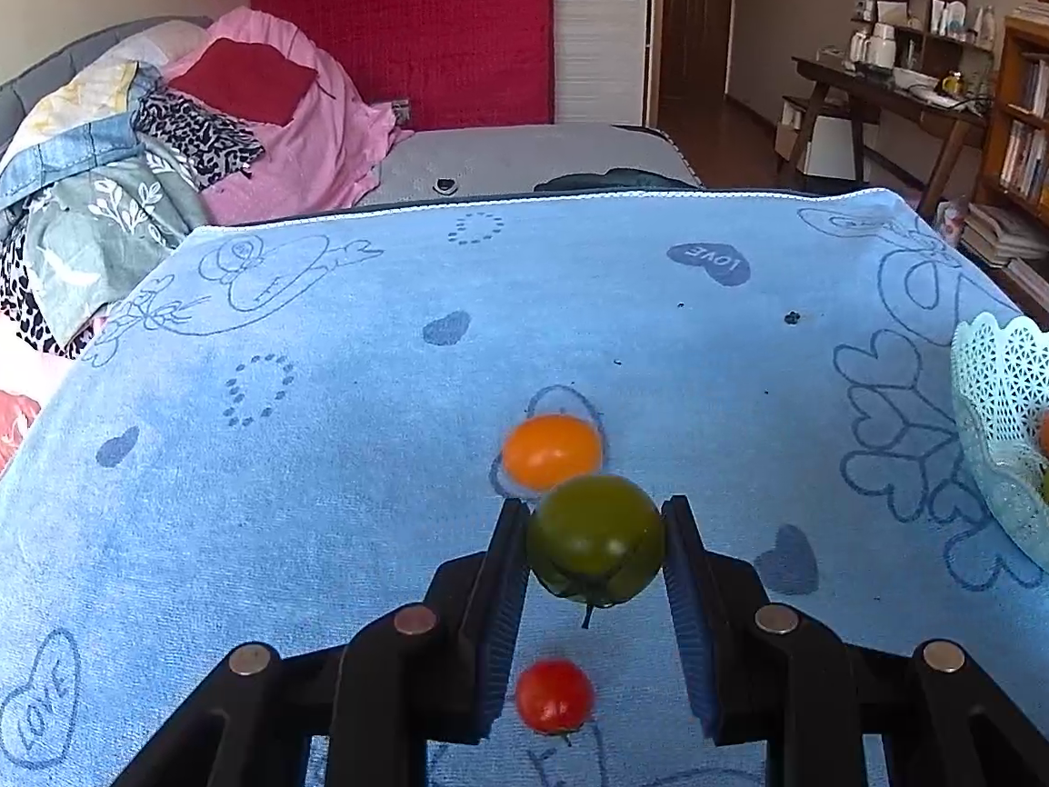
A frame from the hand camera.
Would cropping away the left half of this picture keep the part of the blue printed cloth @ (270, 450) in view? no
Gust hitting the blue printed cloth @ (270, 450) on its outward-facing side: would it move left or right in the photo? right
